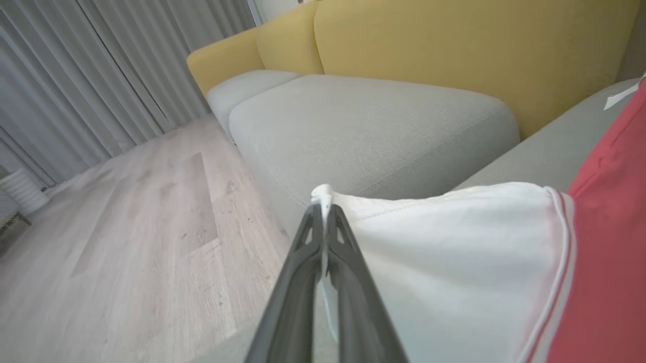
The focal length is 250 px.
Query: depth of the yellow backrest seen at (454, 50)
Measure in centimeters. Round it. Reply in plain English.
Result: In this image, the depth of the yellow backrest seen at (454, 50) is roughly 66 centimetres.
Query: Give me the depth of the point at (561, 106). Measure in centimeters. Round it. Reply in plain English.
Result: Looking through the camera, the point at (561, 106) is about 54 centimetres away.
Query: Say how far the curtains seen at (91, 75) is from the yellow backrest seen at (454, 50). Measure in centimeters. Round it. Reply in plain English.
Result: In the real scene, the curtains seen at (91, 75) and the yellow backrest seen at (454, 50) are separated by 338 centimetres, point to point.
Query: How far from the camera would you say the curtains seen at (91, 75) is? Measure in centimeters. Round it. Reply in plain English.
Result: The image puts the curtains seen at (91, 75) at a depth of 244 centimetres.
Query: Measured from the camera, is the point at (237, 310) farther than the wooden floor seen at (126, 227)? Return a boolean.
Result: False
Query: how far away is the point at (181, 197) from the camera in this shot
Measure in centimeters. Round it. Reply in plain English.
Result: The camera sees the point at (181, 197) at a depth of 141 centimetres.
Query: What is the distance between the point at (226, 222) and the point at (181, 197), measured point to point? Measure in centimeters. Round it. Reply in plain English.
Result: As the crow flies, the point at (226, 222) to the point at (181, 197) is 52 centimetres.
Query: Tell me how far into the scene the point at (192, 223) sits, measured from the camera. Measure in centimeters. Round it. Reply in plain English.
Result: The estimated depth of the point at (192, 223) from the camera is 115 centimetres.
